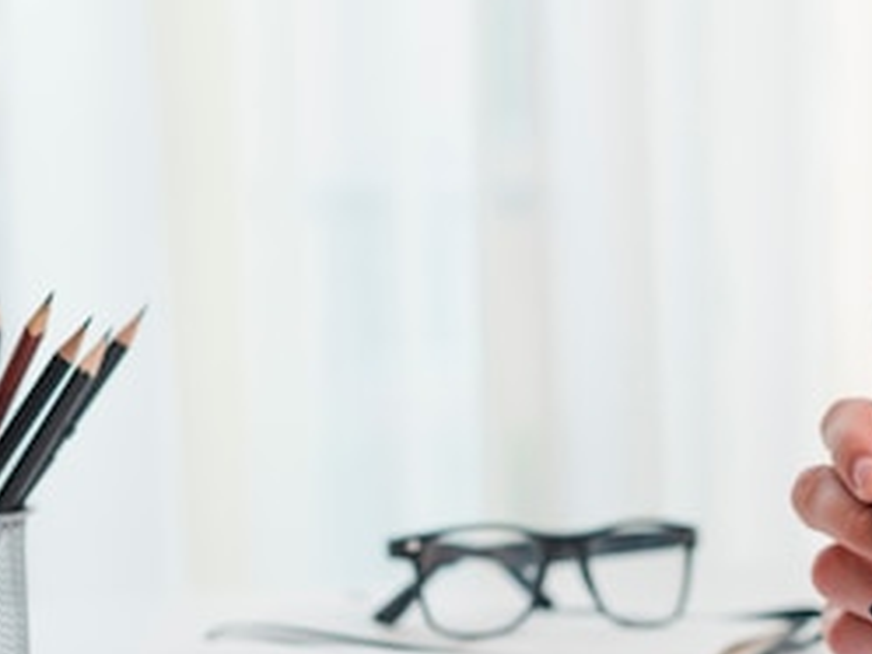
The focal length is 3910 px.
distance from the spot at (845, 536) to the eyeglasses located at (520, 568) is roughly 0.34 meters
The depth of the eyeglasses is 1.67 meters.
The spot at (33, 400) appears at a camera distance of 1.30 meters.
